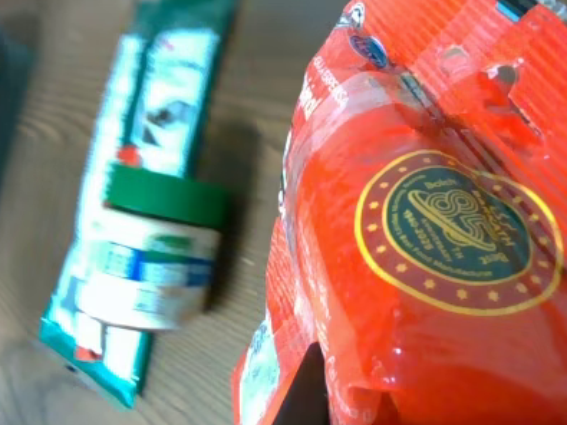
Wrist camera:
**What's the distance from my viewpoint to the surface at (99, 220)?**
~26.2 cm.

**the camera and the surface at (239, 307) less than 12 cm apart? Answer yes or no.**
No.

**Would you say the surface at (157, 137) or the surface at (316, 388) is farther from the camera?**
The surface at (157, 137).

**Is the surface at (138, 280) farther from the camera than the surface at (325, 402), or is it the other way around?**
The surface at (138, 280).

